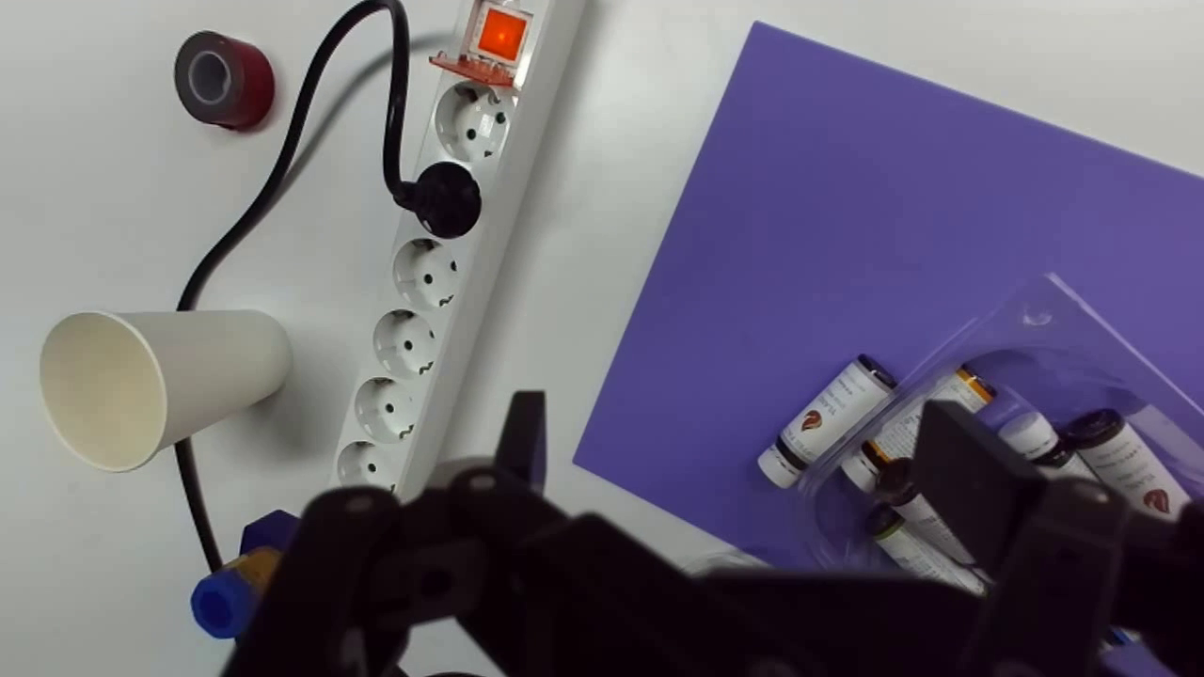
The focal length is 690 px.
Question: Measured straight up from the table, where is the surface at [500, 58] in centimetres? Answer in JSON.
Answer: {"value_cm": 3.5}

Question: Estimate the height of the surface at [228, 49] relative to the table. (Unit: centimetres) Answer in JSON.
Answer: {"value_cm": 2.1}

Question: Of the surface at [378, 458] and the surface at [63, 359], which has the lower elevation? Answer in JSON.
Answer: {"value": "surface at [378, 458]"}

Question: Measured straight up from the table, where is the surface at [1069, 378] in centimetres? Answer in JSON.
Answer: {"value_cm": 0.0}

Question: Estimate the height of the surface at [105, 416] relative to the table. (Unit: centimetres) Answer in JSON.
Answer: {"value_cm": 10.1}

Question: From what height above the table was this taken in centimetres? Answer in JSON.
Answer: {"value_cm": 37.1}

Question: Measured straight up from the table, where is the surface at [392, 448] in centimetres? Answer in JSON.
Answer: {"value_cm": 3.5}

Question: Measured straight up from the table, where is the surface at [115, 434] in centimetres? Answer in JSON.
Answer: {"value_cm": 10.0}

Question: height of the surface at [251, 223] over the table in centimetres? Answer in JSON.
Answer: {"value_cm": 0.0}

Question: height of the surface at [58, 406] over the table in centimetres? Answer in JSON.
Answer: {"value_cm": 10.4}

